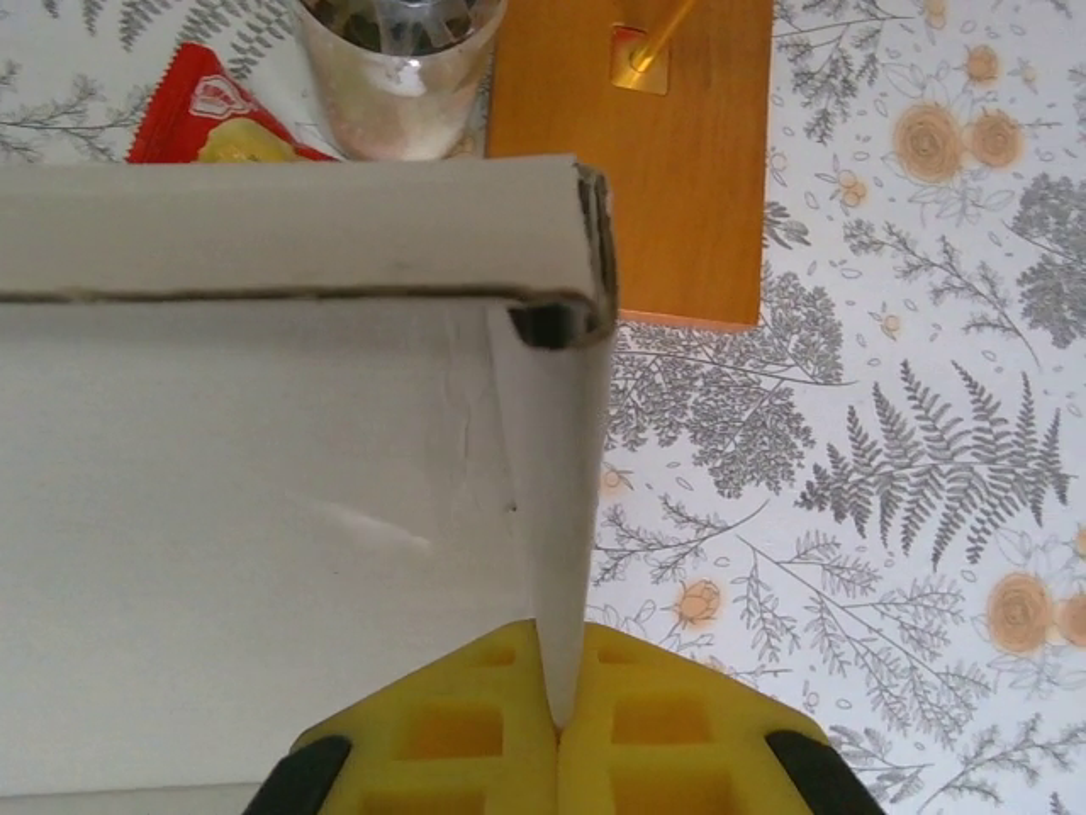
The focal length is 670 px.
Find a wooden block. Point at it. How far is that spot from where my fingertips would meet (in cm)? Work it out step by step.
Where the fingertips would meet: at (556, 659), depth ≈ 9.3 cm
Wooden block: at (681, 153), depth ≈ 27.5 cm
Forward = object depth - fingertip depth = 27.5 - 9.3 = 18.2 cm
Right of the fingertips ≈ 5.4 cm
Down from the fingertips ≈ -14.1 cm
Total distance = √(forward² + right² + down²) = √(18.2² + 5.4² + (-14.1)²) = 23.6 cm
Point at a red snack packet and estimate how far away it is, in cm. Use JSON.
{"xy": [201, 118], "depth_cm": 22.4}
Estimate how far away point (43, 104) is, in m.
0.237
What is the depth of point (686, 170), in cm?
27.5
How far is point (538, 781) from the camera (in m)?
0.056
